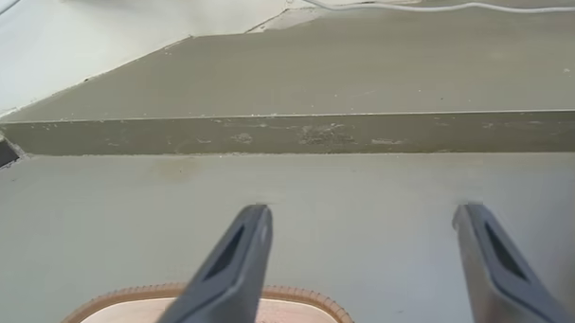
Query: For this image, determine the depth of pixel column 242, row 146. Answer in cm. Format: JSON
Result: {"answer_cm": 75.3}
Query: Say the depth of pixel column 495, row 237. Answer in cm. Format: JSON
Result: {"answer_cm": 9.0}
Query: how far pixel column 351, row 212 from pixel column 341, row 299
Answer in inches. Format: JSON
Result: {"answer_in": 5.1}
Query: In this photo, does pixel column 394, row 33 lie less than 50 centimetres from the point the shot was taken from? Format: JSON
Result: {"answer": false}
